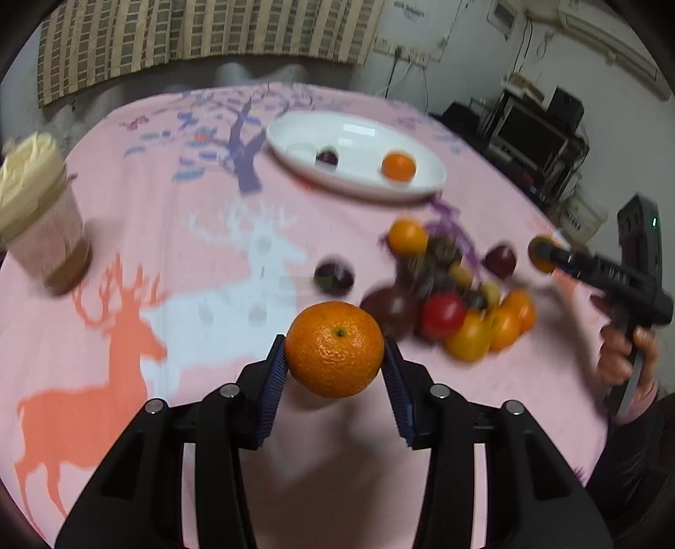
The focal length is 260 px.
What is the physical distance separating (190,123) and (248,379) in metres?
0.45

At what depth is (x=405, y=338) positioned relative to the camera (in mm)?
181

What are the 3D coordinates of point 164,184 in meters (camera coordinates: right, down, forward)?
(-0.188, -0.104, 0.231)

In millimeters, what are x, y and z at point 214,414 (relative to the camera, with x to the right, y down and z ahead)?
(-34, 39, 61)

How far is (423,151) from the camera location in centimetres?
37.5

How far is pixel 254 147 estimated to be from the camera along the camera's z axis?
0.31 metres

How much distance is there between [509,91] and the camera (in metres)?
0.95

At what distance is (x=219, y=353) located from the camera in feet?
0.48

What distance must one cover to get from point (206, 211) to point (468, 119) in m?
1.38

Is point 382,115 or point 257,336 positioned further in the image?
point 382,115

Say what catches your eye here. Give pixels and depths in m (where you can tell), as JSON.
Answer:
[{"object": "lidded cup", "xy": [38, 219]}, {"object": "small orange", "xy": [398, 166], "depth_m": 0.298}, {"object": "orange mandarin", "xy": [335, 348], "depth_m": 0.099}, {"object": "white oval dish", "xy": [417, 186]}, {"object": "lone cherry", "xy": [334, 276], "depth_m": 0.181}]

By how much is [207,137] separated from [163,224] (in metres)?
0.20

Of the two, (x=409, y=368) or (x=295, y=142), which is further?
(x=295, y=142)

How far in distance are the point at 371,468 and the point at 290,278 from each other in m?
0.14

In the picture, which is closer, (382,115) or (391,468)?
(391,468)

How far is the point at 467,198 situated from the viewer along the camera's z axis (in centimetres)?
35.8

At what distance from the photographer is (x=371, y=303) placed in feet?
0.53

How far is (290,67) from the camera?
2.701ft
